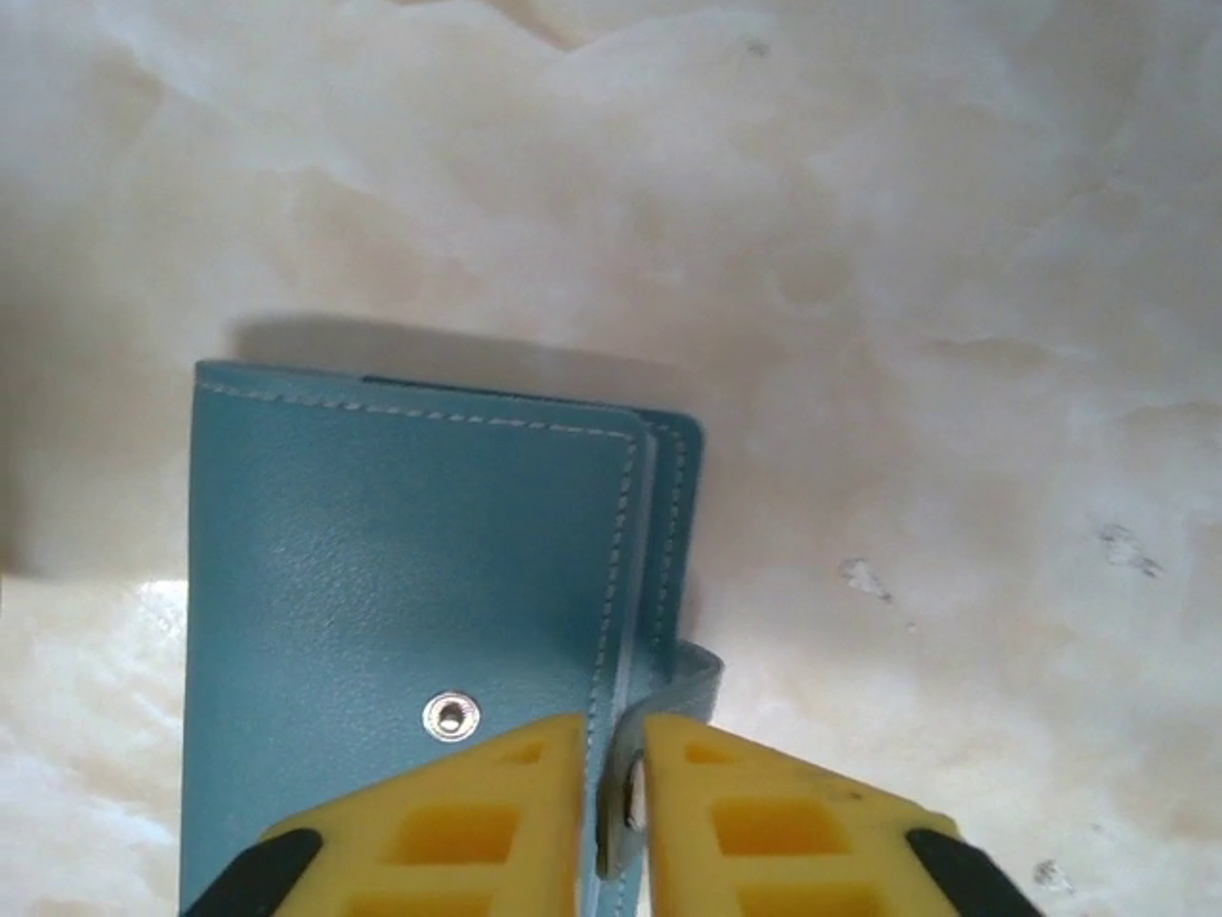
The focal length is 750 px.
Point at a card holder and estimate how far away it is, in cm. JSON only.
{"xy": [409, 543], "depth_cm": 11.5}
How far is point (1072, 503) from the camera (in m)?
0.141
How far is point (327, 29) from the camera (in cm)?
11.6
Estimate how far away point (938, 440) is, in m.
0.136
